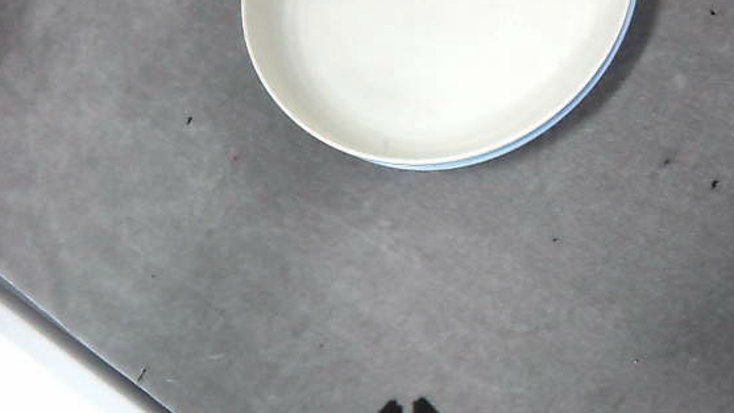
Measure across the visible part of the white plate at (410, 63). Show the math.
Actual size ≈ 18.8 cm
Edge pixels: (254, 65), (606, 65)
Size in the image = 606 - 254 = 352 px
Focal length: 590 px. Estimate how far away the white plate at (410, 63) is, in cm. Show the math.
Distance from the camera = focal length × actual size / size in the image = 590 × 18.8 / 352 = 31.5 cm
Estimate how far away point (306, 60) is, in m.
0.350
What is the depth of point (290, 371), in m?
0.333
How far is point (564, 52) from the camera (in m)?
0.307
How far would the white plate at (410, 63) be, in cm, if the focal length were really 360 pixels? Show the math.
Distance from the camera = focal length × actual size / size in the image = 360 × 18.8 / 352 = 19.2 cm
